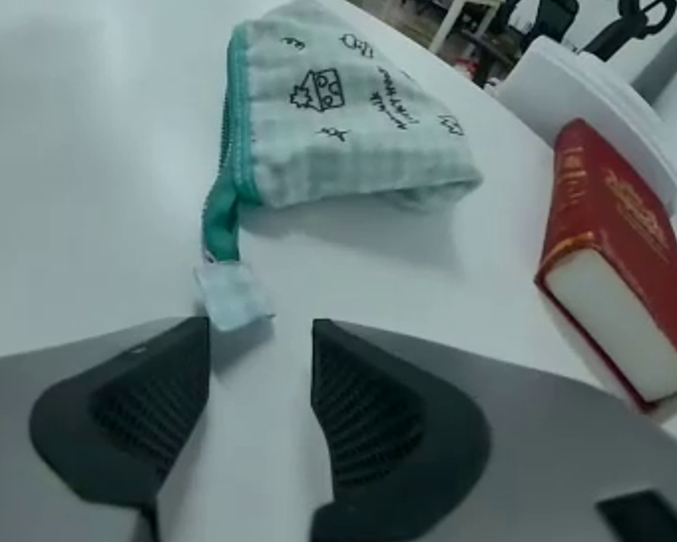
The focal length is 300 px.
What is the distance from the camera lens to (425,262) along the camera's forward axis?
173 mm

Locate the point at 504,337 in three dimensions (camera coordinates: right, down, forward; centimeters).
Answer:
(9.4, 4.1, 17.6)

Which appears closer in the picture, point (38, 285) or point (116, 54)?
point (38, 285)

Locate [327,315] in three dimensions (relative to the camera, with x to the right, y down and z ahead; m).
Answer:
(-0.005, 0.020, 0.138)

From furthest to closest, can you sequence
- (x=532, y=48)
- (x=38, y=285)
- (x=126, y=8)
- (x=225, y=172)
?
(x=532, y=48) > (x=126, y=8) > (x=225, y=172) > (x=38, y=285)

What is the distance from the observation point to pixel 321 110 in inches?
5.55

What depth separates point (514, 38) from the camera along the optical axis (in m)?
3.08

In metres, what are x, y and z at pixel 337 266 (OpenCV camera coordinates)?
(0.000, -0.002, 0.148)

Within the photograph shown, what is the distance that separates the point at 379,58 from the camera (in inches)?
6.04

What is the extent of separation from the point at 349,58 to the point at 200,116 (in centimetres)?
9.8

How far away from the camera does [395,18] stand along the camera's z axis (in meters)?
2.61

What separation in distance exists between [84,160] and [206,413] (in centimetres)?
13.3

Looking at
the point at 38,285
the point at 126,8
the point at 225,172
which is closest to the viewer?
the point at 38,285

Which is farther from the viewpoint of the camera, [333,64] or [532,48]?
[532,48]

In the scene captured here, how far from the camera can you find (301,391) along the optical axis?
0.400ft

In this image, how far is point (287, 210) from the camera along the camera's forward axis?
150mm

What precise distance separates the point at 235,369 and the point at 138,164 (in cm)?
11.0

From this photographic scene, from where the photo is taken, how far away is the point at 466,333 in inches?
6.52

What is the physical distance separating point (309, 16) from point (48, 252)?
0.636 feet

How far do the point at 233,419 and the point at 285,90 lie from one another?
15.3cm

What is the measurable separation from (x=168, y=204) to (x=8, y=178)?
0.09m

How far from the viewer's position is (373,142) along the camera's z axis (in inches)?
5.21

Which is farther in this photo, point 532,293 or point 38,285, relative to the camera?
point 532,293
